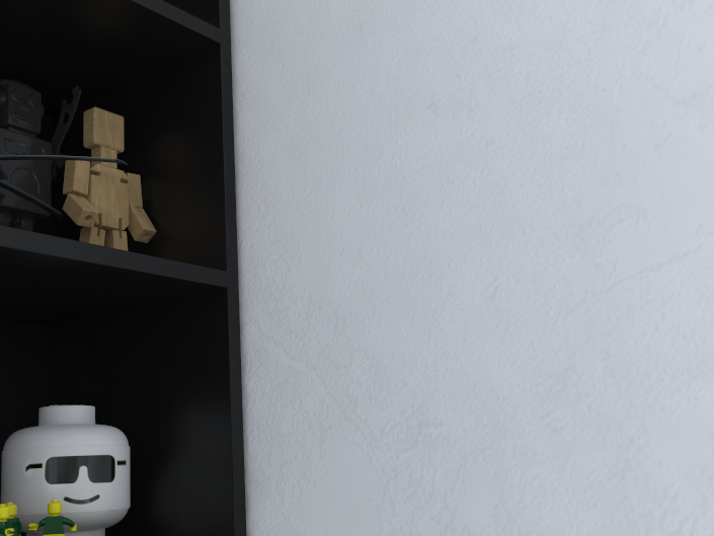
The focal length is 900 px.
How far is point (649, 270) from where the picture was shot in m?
0.78

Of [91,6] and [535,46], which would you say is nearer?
[535,46]

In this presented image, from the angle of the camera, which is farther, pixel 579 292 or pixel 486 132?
pixel 486 132

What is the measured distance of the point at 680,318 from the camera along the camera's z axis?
2.50ft

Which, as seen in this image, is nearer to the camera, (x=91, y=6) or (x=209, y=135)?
(x=91, y=6)

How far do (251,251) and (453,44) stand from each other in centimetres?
33

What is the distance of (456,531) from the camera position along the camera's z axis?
2.79 feet

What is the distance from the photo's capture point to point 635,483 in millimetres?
763

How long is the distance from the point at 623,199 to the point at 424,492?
33cm

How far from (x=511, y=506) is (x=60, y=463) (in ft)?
1.52

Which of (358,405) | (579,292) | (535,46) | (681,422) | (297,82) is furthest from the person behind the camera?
(297,82)

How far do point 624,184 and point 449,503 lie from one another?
334 mm

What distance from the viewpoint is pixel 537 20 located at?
0.88 metres

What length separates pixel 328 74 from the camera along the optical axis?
1.02 m

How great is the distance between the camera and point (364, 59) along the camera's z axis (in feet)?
3.27

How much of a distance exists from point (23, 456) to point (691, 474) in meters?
0.65

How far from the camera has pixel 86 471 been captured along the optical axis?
0.93m

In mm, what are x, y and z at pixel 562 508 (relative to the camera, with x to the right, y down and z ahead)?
(179, 209, 795)

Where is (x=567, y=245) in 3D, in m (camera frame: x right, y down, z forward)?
(0.19, -0.02, 0.83)

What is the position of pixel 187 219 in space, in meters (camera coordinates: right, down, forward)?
(-0.21, -0.06, 1.08)

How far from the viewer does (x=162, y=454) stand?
105 cm

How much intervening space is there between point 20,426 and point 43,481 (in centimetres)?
26

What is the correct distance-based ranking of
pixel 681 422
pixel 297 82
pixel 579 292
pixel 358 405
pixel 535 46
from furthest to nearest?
1. pixel 297 82
2. pixel 358 405
3. pixel 535 46
4. pixel 579 292
5. pixel 681 422
